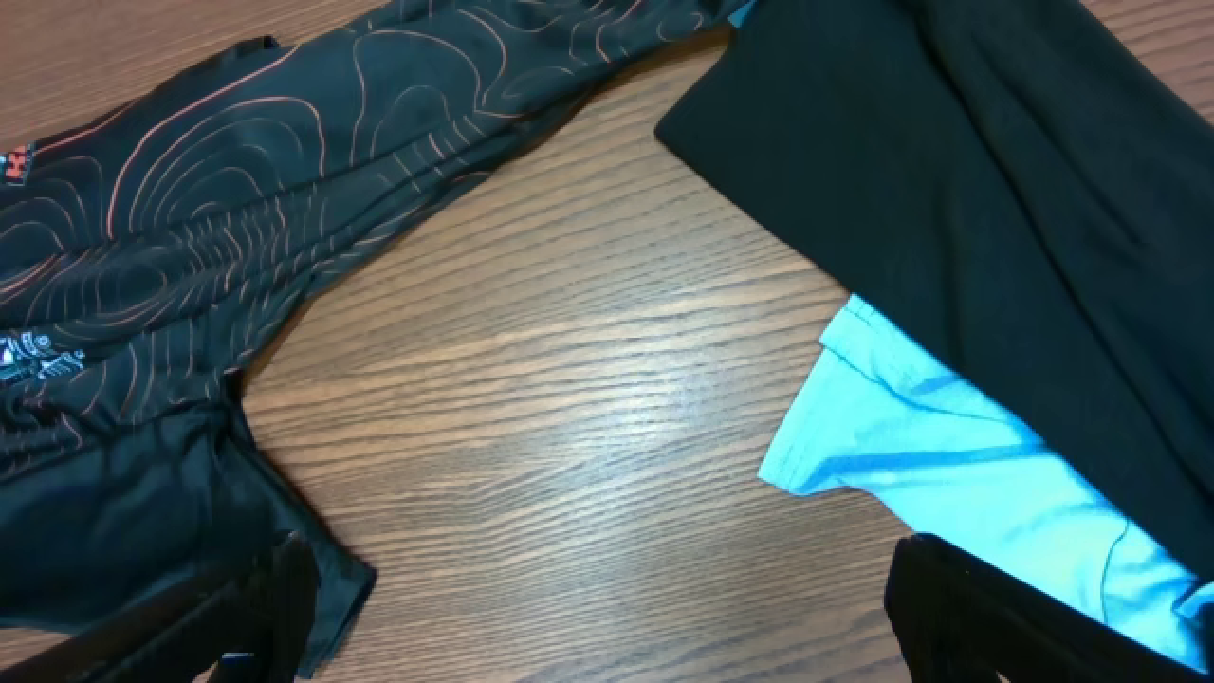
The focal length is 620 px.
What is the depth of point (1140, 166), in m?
0.270
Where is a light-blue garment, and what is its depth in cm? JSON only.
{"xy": [896, 433], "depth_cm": 28.6}
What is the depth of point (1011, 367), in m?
0.272
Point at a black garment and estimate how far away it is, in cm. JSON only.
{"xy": [945, 139], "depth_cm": 29.4}
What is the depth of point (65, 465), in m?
0.349
